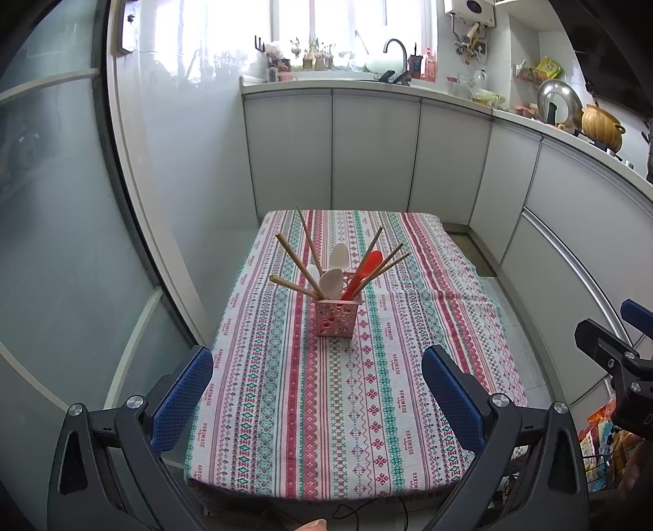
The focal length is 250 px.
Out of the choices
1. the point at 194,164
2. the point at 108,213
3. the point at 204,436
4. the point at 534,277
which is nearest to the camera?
the point at 108,213

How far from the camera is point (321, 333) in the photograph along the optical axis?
0.452 m

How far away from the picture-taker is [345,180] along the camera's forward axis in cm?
117.0

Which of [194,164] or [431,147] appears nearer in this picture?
[194,164]

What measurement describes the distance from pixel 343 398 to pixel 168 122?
0.727 meters

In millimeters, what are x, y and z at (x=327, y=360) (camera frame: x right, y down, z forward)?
(15, 147, 416)

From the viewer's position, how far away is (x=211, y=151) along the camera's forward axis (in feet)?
2.376

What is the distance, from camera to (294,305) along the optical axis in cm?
51.3

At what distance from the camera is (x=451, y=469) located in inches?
9.99

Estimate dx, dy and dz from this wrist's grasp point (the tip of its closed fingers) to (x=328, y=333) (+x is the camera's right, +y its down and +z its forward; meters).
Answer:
(0.018, 0.071, 0.320)

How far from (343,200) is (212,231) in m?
0.700

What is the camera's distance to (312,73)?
122.2 cm

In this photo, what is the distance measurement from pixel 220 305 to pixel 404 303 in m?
0.681

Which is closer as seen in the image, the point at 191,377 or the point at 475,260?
the point at 191,377

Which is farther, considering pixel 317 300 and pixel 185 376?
pixel 317 300

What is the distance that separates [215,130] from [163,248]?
601 millimetres

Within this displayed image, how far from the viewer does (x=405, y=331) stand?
461 millimetres

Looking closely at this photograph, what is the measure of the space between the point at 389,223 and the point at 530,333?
76.3cm

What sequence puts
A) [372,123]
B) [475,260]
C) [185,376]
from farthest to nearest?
[475,260] > [372,123] > [185,376]

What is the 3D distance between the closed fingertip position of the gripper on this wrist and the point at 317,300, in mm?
258

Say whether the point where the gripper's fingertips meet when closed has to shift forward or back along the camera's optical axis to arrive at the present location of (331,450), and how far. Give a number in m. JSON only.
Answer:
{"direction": "forward", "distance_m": 0.166}

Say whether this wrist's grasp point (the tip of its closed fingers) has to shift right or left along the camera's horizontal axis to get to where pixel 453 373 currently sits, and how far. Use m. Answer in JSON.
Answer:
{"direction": "right", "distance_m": 0.053}

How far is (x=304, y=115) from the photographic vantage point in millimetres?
962

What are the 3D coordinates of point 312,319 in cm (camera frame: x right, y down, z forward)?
(-1.4, 8.6, 48.6)

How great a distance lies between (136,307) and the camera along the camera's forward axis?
0.313m

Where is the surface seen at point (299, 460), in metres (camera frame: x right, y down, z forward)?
(-0.027, 0.260, 0.284)

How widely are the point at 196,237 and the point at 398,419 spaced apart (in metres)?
0.709
